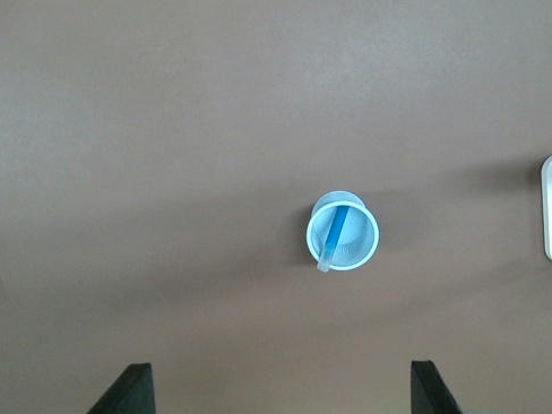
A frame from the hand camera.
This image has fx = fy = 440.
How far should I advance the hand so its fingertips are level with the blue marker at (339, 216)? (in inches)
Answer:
16.8 inches.
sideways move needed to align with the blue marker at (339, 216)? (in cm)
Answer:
Right 5.3 centimeters.
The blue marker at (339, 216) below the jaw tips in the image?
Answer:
No.
